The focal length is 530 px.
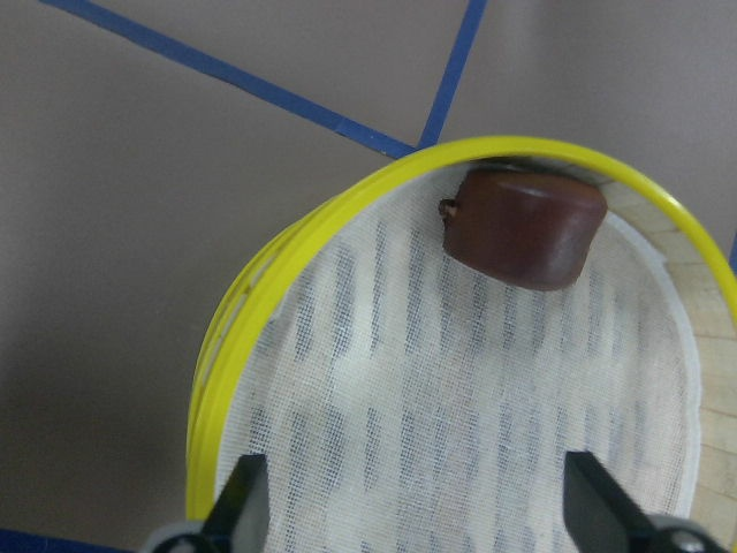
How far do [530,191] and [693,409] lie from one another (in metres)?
0.135

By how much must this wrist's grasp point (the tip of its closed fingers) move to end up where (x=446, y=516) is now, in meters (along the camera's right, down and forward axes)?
(0.017, 0.038, 0.052)

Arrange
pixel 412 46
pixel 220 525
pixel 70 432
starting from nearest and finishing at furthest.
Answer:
pixel 220 525
pixel 70 432
pixel 412 46

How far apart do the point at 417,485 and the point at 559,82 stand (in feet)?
0.829

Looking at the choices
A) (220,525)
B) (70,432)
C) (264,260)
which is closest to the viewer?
(220,525)

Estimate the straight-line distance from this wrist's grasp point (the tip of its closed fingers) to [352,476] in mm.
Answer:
48

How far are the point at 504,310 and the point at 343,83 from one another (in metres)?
0.151

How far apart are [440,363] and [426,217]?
0.059 metres

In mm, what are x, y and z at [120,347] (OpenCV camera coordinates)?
(-119, 34, 250)

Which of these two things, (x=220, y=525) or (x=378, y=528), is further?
(x=378, y=528)

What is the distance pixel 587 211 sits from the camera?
0.629 ft

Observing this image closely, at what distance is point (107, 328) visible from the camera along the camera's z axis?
24.9 cm

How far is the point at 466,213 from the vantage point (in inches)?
7.65

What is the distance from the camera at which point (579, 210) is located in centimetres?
19.0

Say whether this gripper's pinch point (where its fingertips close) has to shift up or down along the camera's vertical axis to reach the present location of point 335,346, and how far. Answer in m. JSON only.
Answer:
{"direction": "up", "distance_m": 0.032}

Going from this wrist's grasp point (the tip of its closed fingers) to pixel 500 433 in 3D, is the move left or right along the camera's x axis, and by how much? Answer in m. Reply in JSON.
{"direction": "right", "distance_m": 0.041}

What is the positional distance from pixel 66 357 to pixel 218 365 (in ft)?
0.424

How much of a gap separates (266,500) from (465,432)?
0.095m

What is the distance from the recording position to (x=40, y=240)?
241 mm

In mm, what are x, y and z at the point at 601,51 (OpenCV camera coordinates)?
(145, -142, 337)

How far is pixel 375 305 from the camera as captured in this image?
202mm

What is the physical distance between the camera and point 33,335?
23.9cm

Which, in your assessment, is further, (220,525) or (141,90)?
(141,90)

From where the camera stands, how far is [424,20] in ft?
0.984

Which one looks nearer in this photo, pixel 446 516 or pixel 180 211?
pixel 446 516

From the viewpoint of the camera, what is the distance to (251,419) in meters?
0.183

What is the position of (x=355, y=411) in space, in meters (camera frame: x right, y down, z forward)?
(-0.007, 0.052, 0.202)
